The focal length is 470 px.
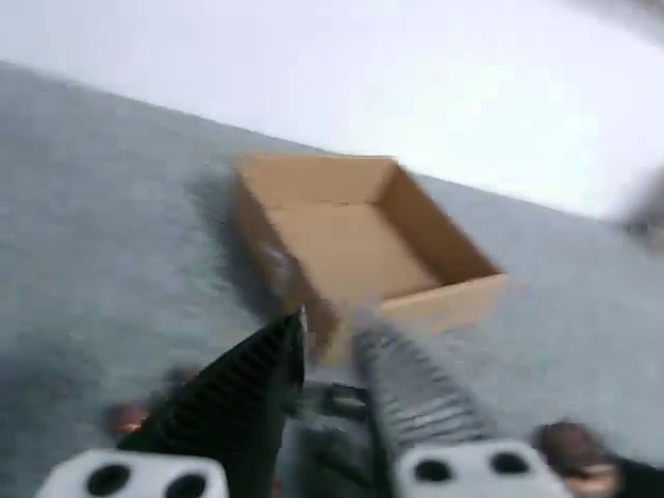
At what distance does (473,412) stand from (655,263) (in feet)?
1.767

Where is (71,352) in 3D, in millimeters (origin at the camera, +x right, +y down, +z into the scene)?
(-134, 53, 242)

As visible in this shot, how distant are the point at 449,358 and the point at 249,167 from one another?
0.195 m

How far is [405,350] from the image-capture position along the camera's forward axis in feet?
0.347

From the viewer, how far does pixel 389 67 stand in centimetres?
44.7

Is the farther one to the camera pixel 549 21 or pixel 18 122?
pixel 549 21

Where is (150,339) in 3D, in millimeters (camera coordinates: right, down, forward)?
(-99, 50, 261)

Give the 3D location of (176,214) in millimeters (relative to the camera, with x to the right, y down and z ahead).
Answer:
(-112, -26, 343)

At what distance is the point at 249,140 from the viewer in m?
0.454

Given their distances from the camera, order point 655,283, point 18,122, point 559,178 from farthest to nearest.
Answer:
1. point 559,178
2. point 655,283
3. point 18,122

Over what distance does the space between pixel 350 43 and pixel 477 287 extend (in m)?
0.257

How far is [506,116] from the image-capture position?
0.496 metres

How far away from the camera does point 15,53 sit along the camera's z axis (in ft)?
1.320

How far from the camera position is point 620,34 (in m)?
0.449

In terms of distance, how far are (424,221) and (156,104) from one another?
275 mm

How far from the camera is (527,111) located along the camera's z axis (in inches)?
19.44

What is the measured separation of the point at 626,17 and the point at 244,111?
1.221ft

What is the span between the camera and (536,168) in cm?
54.4

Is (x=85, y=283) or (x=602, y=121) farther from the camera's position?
(x=602, y=121)

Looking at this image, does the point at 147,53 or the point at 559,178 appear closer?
the point at 147,53

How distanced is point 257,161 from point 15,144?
0.587 feet

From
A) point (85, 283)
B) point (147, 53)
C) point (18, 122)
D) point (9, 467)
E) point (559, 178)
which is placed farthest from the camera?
point (559, 178)

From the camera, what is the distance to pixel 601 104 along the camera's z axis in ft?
1.630
